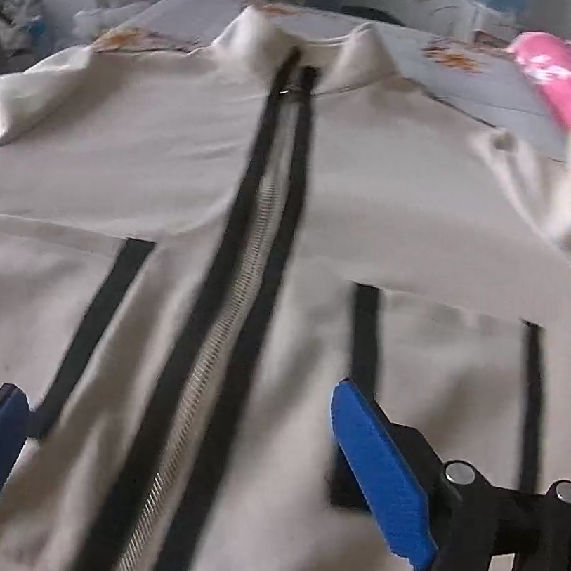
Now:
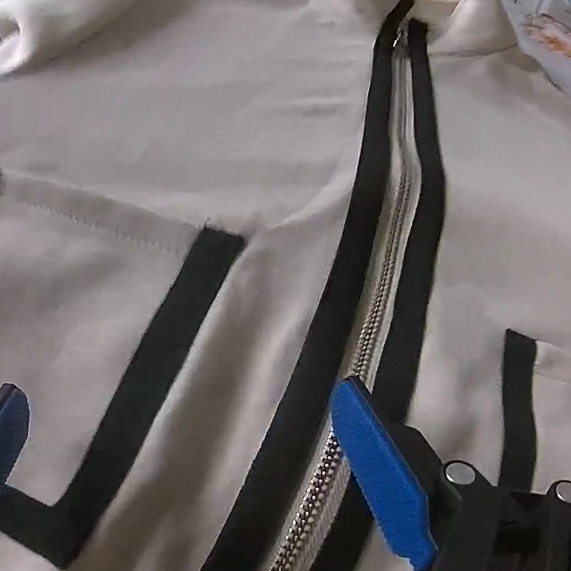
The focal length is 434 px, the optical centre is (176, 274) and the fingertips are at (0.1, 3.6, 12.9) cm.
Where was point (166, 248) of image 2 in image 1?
[103, 254]
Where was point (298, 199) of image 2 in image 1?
[193, 215]
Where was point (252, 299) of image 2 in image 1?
[159, 278]
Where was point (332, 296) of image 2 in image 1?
[214, 273]
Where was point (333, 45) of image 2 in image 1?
[233, 101]
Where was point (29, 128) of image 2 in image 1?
[9, 184]
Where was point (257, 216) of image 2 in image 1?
[163, 229]
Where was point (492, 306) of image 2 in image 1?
[343, 269]
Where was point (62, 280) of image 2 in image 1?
[36, 279]
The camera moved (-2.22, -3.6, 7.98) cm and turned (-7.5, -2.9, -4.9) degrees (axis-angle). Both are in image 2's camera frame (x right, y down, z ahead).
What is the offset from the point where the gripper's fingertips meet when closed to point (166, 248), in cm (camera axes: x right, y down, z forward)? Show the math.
Match in image 1: (103, 254)
Lens distortion: small
Corrected for the turn = (103, 254) rotated by (7.5, 2.9, 4.9) degrees = (129, 191)
Parallax in y = 191 − 248 = -57 px
Pixels from centre = 191 − 274 = -83 px
Depth = (focal length × move down − pixels from centre × move ahead) ÷ parallax = (434 × (-3.6) − (-83) × 7.98) ÷ (-57) = (-1562.4 − (-662.34)) ÷ (-57) = -900.06 ÷ (-57) = 15.8 cm
Right of the camera = (x − centre x) × depth ÷ focal length = (166 − 176) × 15.8 ÷ 434 = -0.4 cm
Down from the camera = (y − centre y) × depth ÷ focal length = (248 − 274) × 15.8 ÷ 434 = -0.9 cm
From the fingertips = (right, down, depth) − fingertips = (-0.4, -0.9, 15.8) − (0.1, 3.6, 12.9) = (-0.5, -4.5, 2.9) cm
If I closed now, would that point be between the fingertips? no
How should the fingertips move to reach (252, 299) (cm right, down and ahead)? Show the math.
Match in image 1: (159, 278)
Lens distortion: small
Corrected for the turn = (159, 278) rotated by (7.5, 2.9, 4.9) degrees = (183, 220)
Parallax in y = 220 − 299 = -79 px
Pixels from centre = 220 − 274 = -54 px
Depth = (focal length × move down − pixels from centre × move ahead) ÷ parallax = (434 × (-3.6) − (-54) × 7.98) ÷ (-79) = (-1562.4 − (-430.92)) ÷ (-79) = -1131.48 ÷ (-79) = 14.3 cm
Right of the camera = (x − centre x) × depth ÷ focal length = (252 − 176) × 14.3 ÷ 434 = 2.5 cm
Down from the camera = (y − centre y) × depth ÷ focal length = (299 − 274) × 14.3 ÷ 434 = 0.8 cm
From the fingertips = (right, down, depth) − fingertips = (2.5, 0.8, 14.3) − (0.1, 3.6, 12.9) = (2.4, -2.8, 1.4) cm
If I closed now, would that point be between the fingertips? no
